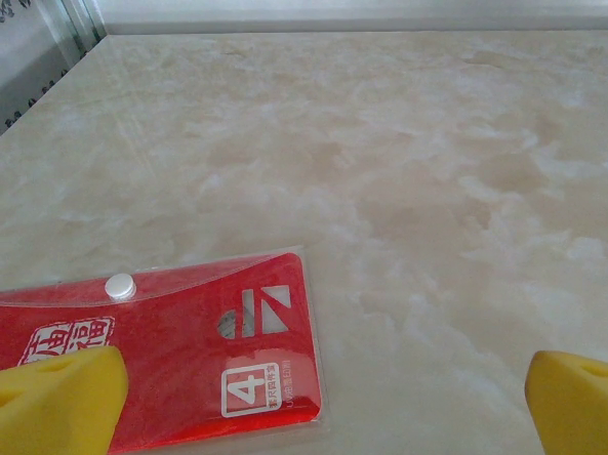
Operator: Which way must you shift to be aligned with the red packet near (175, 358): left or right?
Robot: Left.
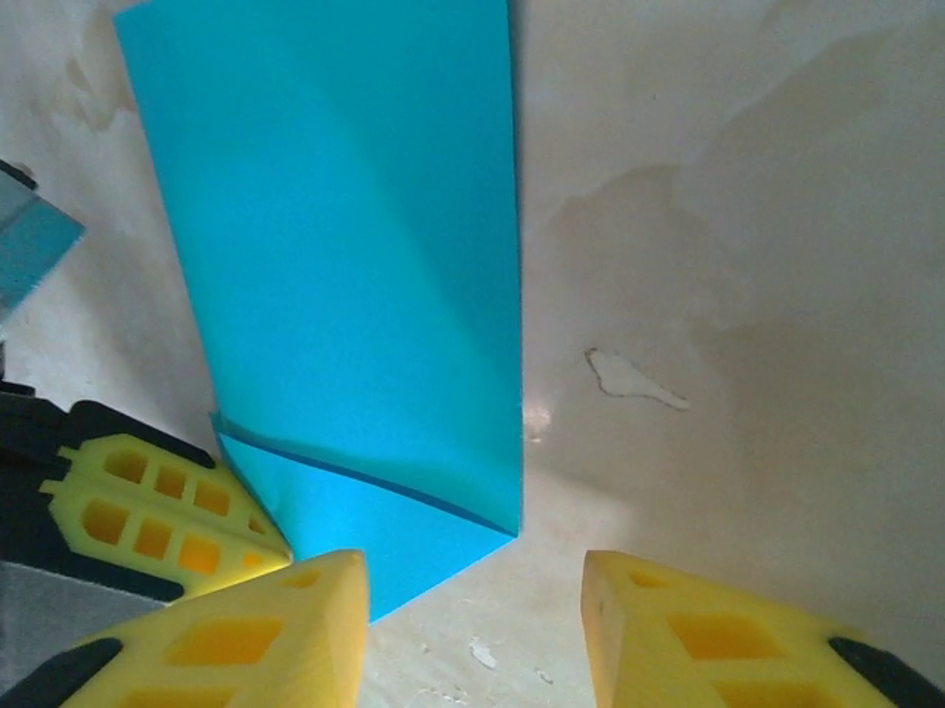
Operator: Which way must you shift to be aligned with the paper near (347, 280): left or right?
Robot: Left.
